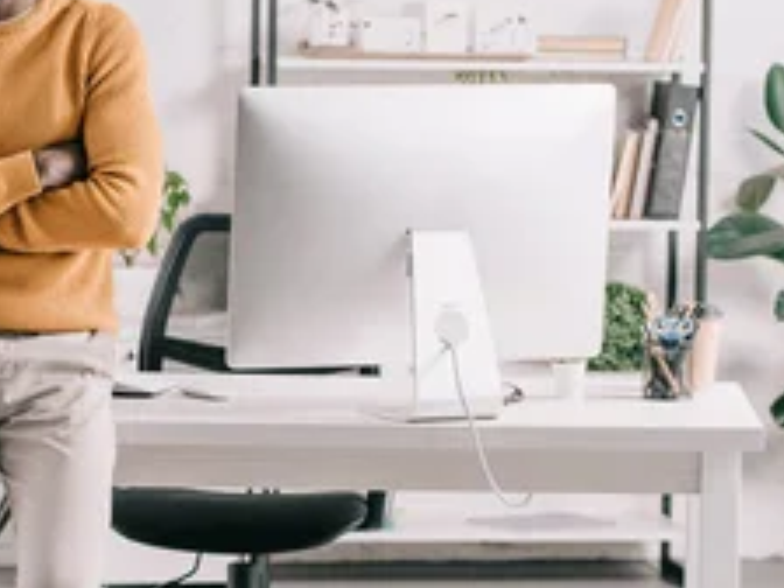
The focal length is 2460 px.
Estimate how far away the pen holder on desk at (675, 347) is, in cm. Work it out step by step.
Endpoints: (675, 305), (663, 400)
Real span ≈ 13.0 cm
Span in pixels = sqrt((675 - 663)^2 + (400 - 305)^2) = 96 px
Distance = focal length * real span / span in pixels = 2460 * 13.0 / 96 = 333.1 cm
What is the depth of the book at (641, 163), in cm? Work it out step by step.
Endpoints: (650, 118), (632, 220)
Real span ≈ 22.2 cm
Span in pixels = sqrt((650 - 632)^2 + (220 - 118)^2) = 104 px
Distance = focal length * real span / span in pixels = 2460 * 22.2 / 104 = 525.1 cm
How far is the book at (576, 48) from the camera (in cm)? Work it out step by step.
Endpoints: (536, 45), (628, 47)
Real span ≈ 19.6 cm
Span in pixels = sqrt((628 - 536)^2 + (47 - 45)^2) = 92 px
Distance = focal length * real span / span in pixels = 2460 * 19.6 / 92 = 524.1 cm
